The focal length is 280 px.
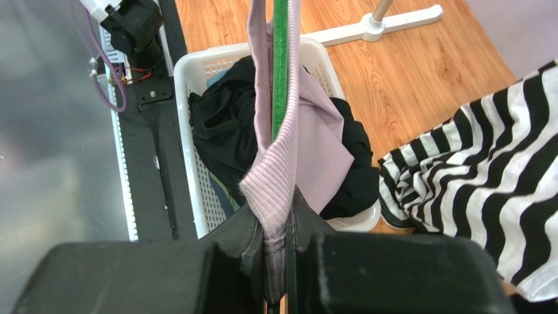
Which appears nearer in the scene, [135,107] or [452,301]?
[452,301]

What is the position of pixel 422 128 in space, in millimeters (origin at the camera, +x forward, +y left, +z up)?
(582, -307, 58)

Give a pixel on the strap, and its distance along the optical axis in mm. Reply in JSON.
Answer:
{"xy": [275, 176], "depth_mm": 97}

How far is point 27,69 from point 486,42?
101.1 cm

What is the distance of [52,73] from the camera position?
548 mm

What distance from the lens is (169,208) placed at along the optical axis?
486 millimetres

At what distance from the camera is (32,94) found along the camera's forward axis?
20.86 inches

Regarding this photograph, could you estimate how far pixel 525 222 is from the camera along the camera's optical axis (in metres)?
0.244

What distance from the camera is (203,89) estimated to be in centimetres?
50.4

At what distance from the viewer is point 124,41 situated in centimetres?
45.4

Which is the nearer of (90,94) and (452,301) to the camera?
(452,301)

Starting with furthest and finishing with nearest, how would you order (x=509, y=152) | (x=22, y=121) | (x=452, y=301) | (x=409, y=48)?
(x=409, y=48), (x=22, y=121), (x=509, y=152), (x=452, y=301)

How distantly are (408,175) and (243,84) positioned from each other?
1.014 feet

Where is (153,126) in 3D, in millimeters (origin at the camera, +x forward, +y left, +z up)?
(530, 231, 56)

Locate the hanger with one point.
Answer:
[280, 66]

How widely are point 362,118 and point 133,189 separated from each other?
1.501 feet

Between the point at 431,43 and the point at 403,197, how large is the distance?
0.413 m

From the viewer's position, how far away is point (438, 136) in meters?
0.475

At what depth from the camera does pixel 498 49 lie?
66.6 centimetres
